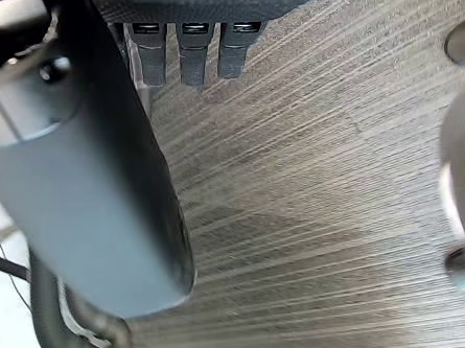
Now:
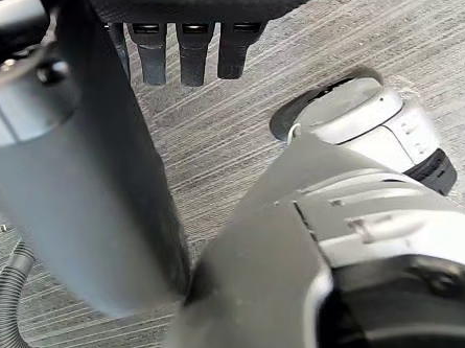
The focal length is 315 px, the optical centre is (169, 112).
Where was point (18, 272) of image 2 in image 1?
hidden
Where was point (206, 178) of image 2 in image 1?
[260, 152]
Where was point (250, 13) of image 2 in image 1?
on the gripper
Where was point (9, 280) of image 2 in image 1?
hidden
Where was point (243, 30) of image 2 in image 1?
on the gripper
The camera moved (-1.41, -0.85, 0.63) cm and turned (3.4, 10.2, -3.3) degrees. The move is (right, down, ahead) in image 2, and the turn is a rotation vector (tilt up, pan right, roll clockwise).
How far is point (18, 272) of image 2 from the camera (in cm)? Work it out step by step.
In image 1: hidden, so can't triangulate
Depth ≈ 50.8 cm
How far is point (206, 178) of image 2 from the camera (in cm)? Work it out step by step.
In image 1: (260, 152)
Lens distortion: small
With the camera's turn undone = (260, 152) rotated by (-3.4, -10.2, 3.3) degrees = (199, 173)
Shift in x = 199 − 206 = -7 px, too small to triangulate
Depth ≈ 68.3 cm
